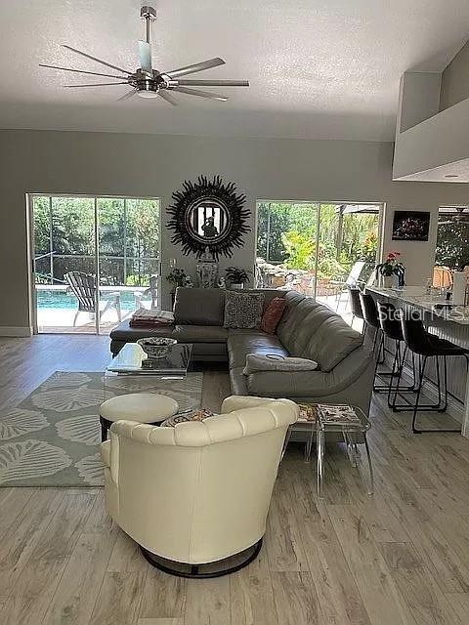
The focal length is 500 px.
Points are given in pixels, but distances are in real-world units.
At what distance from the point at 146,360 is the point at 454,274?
9.82ft

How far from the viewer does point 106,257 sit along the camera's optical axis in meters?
7.49

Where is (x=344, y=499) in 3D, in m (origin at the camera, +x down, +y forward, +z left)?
(1.11, 2.96, -0.65)

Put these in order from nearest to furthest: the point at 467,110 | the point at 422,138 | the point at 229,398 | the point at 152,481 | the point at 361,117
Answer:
the point at 152,481 → the point at 229,398 → the point at 467,110 → the point at 422,138 → the point at 361,117

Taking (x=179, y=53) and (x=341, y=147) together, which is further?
(x=341, y=147)

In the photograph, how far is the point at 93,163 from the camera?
7.09 meters

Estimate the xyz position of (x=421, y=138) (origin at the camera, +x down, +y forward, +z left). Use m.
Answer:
(-1.78, 5.08, -1.91)

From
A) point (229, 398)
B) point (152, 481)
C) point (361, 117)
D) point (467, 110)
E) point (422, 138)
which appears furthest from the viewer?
point (361, 117)

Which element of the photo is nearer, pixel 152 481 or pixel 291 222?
pixel 152 481

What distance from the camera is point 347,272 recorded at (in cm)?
759

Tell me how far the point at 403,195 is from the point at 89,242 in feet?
15.3

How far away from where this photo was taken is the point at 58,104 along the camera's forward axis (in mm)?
6289

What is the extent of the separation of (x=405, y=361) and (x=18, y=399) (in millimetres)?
3982

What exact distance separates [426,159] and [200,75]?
2.58m

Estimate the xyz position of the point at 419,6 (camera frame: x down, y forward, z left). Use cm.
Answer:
(-269, 437, -163)

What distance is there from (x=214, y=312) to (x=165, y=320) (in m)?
0.61

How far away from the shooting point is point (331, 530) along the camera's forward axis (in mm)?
2652

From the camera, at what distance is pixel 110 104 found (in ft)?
20.6

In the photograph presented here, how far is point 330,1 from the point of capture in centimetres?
426

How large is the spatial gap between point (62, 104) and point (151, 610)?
6.02 m

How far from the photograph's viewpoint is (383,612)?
2.07m

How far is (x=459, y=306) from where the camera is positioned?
4.54m
